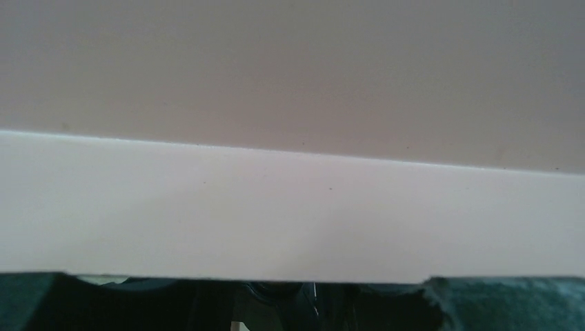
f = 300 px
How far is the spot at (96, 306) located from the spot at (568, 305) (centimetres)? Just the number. 5.8
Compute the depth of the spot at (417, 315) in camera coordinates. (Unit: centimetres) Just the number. 4.1
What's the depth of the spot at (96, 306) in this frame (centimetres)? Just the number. 3.9
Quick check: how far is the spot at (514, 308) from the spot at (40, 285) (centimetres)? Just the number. 5.3
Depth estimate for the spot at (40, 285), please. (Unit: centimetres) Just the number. 3.3
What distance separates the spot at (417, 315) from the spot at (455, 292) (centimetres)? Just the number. 0.9
